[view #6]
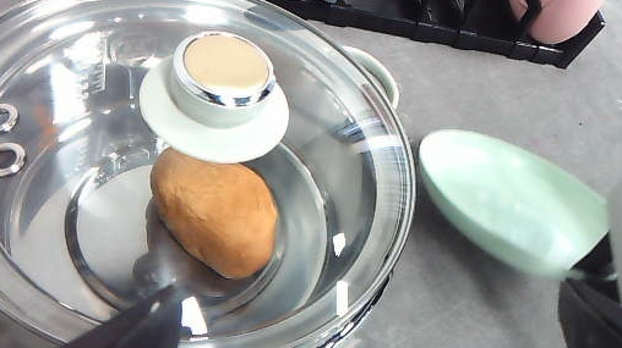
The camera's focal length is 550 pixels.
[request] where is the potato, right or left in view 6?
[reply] left
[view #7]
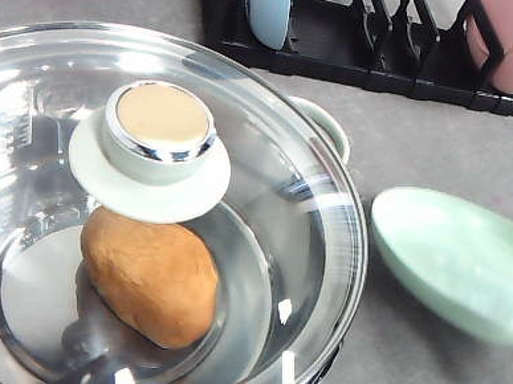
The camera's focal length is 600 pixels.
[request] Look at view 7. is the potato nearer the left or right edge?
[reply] left
